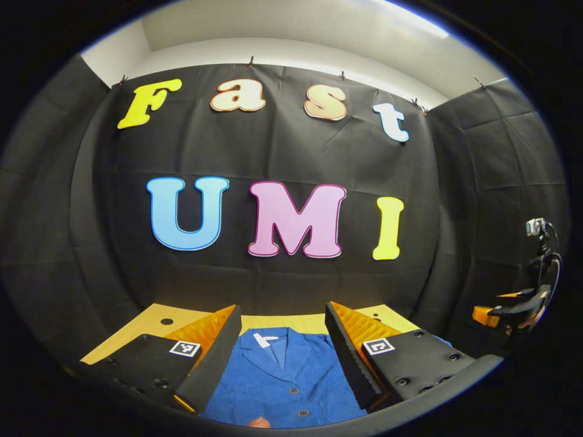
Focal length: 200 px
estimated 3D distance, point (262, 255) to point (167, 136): 67.7 cm
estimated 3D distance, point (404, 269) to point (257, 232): 72.3 cm
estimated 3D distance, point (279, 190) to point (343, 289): 53.3 cm
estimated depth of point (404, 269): 80.4 cm
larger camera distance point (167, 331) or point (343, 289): Point (343, 289)
